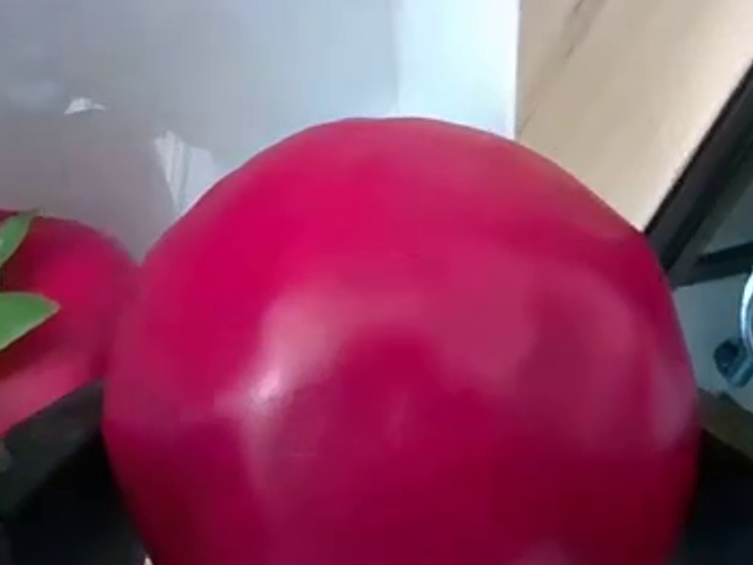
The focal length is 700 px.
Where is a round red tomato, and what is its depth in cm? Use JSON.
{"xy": [398, 405], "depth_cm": 6.3}
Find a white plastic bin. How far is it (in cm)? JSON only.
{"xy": [133, 20], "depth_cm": 13.7}
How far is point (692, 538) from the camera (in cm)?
7.8
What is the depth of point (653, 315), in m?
0.07
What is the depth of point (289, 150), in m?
0.08
